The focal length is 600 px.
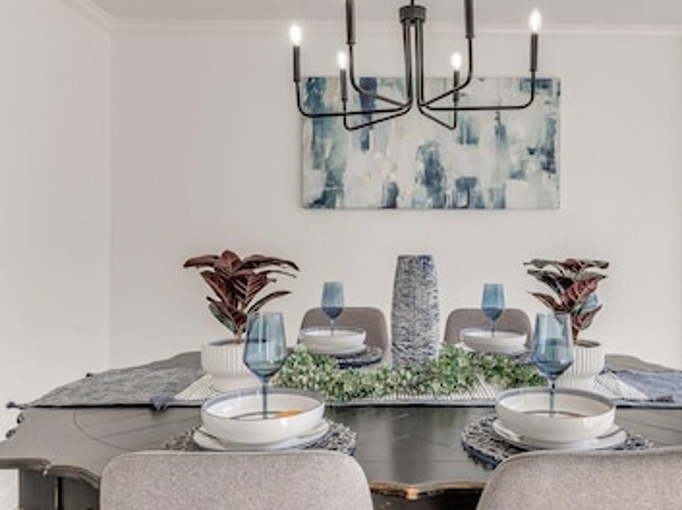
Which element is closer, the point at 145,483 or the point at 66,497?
the point at 145,483

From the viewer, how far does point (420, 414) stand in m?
1.49

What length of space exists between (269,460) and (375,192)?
2.74 metres

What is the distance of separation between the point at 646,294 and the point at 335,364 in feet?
7.81

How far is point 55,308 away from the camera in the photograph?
10.6 ft

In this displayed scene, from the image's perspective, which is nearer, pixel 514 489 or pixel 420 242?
pixel 514 489

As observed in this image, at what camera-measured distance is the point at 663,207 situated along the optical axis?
11.0 ft

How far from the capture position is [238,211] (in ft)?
12.0

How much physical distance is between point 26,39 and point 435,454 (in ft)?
9.41

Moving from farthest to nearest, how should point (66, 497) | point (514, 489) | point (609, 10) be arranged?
point (609, 10), point (66, 497), point (514, 489)

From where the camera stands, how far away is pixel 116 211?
3.74m

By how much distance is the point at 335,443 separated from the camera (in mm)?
1242

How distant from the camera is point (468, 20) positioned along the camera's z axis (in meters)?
1.51

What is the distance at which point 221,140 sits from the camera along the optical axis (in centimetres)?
367

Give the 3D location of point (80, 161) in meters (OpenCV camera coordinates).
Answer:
(-1.39, -0.50, 3.47)

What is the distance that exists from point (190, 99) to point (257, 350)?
270 cm

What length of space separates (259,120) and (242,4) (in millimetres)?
631

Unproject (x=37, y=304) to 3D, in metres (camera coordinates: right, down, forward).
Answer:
(-1.44, 0.24, 3.11)

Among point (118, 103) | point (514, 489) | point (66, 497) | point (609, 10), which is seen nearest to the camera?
point (514, 489)

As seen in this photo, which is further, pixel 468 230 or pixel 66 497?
pixel 468 230

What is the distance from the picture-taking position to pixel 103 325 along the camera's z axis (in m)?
3.69

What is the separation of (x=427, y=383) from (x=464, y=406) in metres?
0.15

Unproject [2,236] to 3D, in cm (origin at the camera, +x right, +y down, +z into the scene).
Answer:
(-148, -8, 288)
